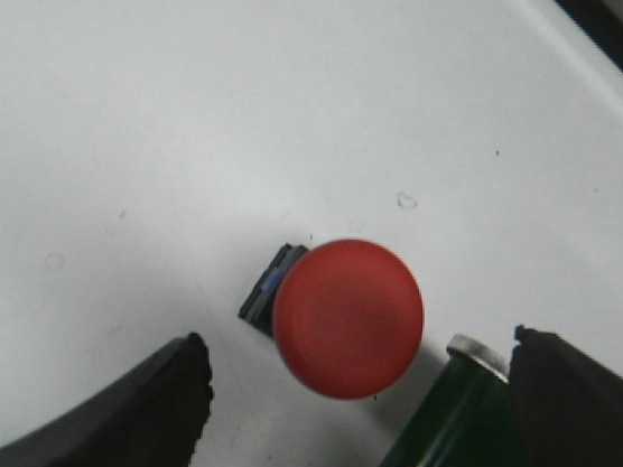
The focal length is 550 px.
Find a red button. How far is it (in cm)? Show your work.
Pixel: (347, 324)
Endpoints: (347, 240), (347, 397)
Size in the image = 397 − 240 = 157 px
Real size ≈ 3.8 cm
Distance from the camera = focal length × real size ÷ size in the image = 550 × 3.8 ÷ 157 = 13.3 cm
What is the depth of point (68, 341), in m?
0.18
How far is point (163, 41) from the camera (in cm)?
20.0
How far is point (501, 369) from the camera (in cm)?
15.1
